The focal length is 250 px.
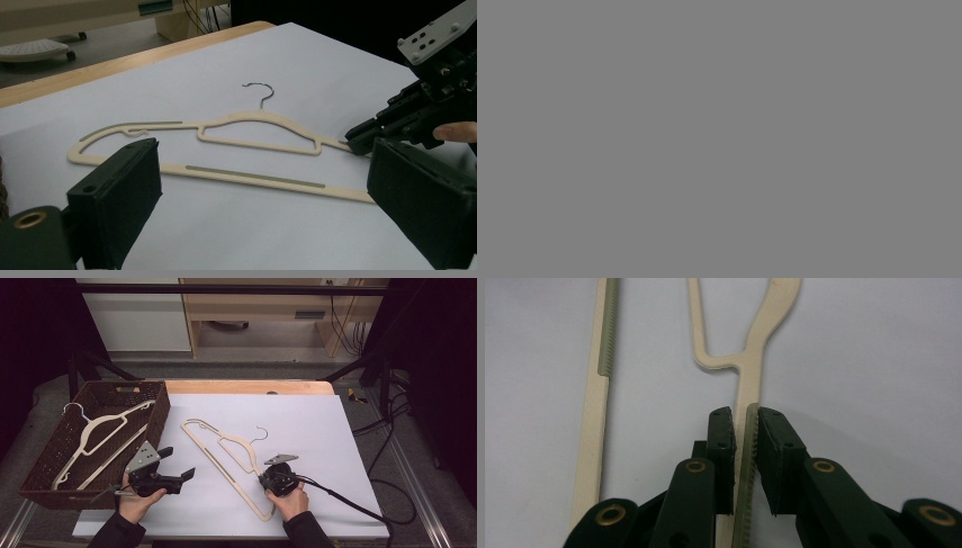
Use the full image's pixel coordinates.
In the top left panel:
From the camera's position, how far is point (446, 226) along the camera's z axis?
0.063 meters

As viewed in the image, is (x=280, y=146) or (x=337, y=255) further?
(x=280, y=146)

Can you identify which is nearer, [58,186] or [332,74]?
[58,186]

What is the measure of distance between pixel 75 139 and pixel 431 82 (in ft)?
1.274

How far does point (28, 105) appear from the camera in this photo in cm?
33.3

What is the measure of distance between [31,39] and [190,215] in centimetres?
137.1

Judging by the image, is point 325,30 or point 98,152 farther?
point 325,30

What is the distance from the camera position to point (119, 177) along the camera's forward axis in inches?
2.76

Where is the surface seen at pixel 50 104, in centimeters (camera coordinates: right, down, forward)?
(-26.3, -4.3, 33.7)

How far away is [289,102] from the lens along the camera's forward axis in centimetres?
37.4

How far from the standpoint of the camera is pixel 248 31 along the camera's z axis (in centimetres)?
62.3

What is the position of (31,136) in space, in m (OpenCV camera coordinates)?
(-0.249, 0.002, 0.290)

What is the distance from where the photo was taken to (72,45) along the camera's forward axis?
1.774 meters

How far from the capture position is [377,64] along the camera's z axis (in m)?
0.488

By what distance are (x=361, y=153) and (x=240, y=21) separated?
55.39 inches

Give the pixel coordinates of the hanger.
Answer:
[253,177]

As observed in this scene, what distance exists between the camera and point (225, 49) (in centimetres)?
49.8

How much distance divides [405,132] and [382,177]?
0.653ft
